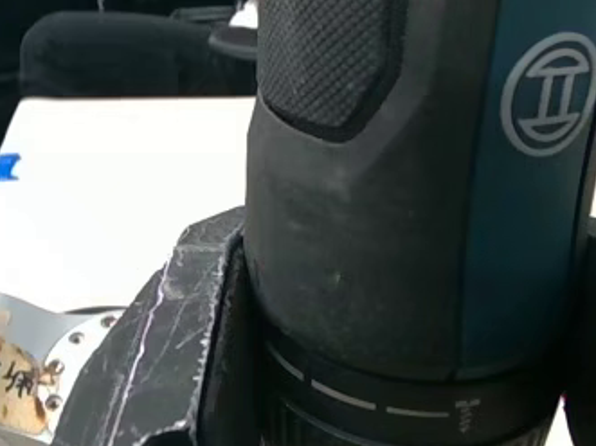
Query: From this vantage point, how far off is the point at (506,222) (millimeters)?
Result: ~63mm
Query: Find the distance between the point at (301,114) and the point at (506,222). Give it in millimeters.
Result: ~21mm
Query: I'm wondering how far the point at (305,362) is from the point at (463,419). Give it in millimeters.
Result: ~17mm
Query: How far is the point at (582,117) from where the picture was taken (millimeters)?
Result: ~62mm
